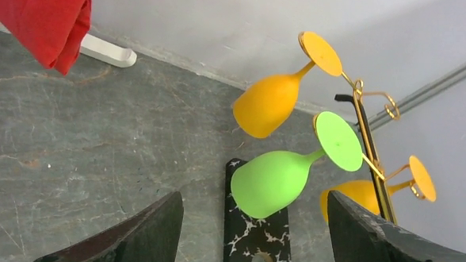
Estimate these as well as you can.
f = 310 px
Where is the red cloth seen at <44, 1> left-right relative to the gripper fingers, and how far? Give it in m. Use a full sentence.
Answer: I need to move sideways to line up with the red cloth seen at <44, 1>, and the move is 0.170 metres left.
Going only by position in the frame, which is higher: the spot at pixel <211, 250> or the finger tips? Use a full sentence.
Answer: In the frame, the finger tips appear higher than the spot at pixel <211, 250>.
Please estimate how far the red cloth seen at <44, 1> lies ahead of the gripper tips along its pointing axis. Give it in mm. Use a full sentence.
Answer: Along the gripper's pointing direction, the red cloth seen at <44, 1> lies ahead of the fingertips by 178 millimetres.
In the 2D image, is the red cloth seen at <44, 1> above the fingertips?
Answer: Yes.
